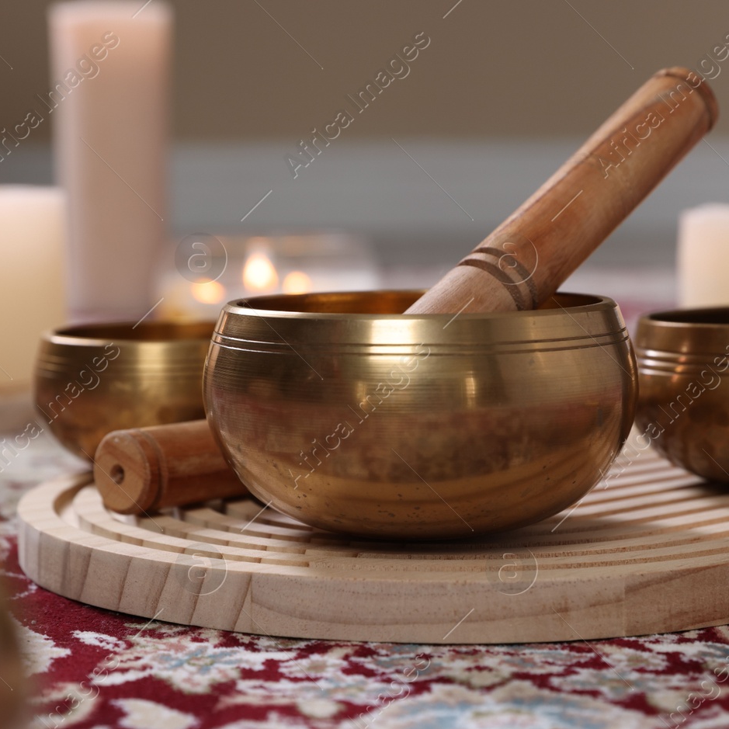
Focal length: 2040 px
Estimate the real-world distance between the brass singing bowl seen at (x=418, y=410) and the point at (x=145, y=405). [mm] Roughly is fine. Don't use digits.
One hundred sixty-eight millimetres.
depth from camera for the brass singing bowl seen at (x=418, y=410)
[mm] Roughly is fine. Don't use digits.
Five hundred fifty-five millimetres.
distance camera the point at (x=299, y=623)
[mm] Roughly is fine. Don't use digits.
Five hundred fifty-five millimetres.
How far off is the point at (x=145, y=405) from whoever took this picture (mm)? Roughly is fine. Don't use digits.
Six hundred ninety-seven millimetres.
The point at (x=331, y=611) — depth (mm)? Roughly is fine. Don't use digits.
Five hundred fifty-two millimetres.
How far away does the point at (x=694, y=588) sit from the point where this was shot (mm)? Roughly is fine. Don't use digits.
Five hundred fifty-eight millimetres.
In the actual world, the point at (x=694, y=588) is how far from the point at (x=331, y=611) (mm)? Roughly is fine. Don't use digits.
One hundred millimetres.
